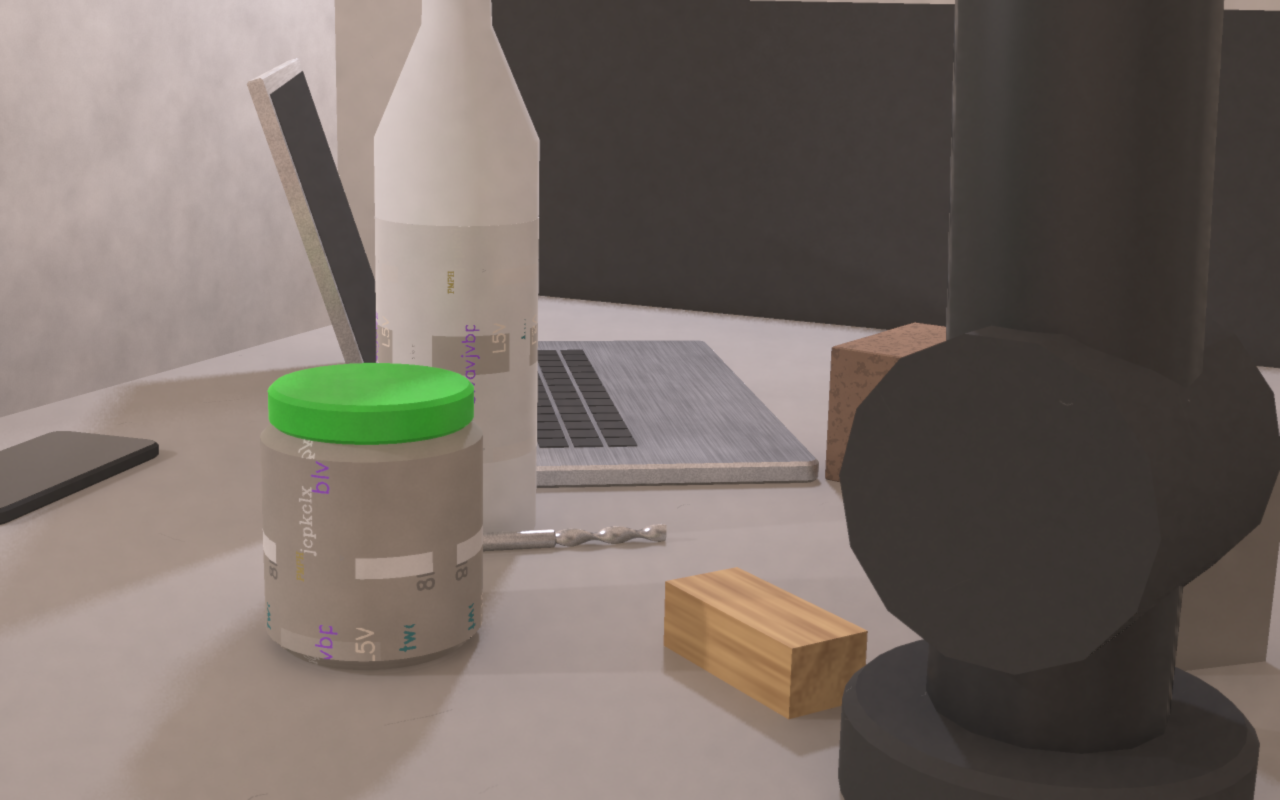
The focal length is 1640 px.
farther from viewpoint the laptop located at 581,385 vs the block located at 763,640	the laptop
the jar located at 372,514 vs the spot at pixel 488,250 nearer camera	the jar located at 372,514
farther object (the spot at pixel 1082,378 | the spot at pixel 1186,665)	the spot at pixel 1186,665
